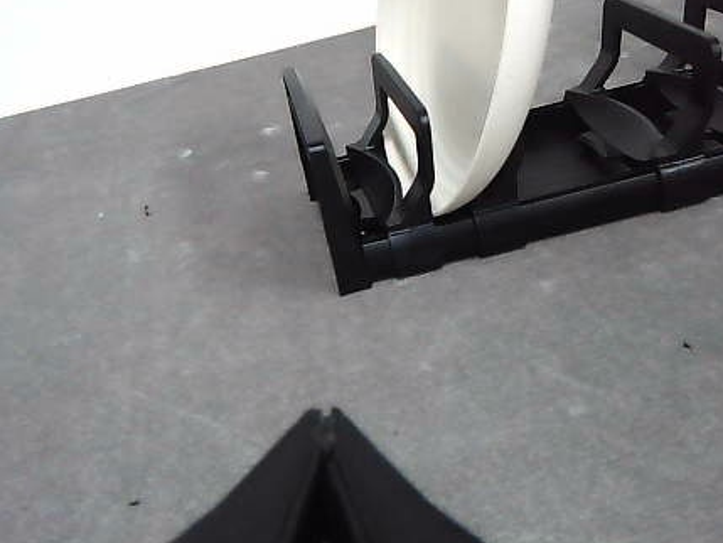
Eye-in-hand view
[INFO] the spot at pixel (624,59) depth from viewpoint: 56.1 cm
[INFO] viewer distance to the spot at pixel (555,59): 58.3 cm
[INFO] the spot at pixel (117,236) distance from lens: 46.3 cm
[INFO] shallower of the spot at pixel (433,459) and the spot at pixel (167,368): the spot at pixel (433,459)
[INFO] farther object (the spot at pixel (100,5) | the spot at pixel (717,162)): the spot at pixel (100,5)
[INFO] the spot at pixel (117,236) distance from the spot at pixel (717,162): 33.3 cm
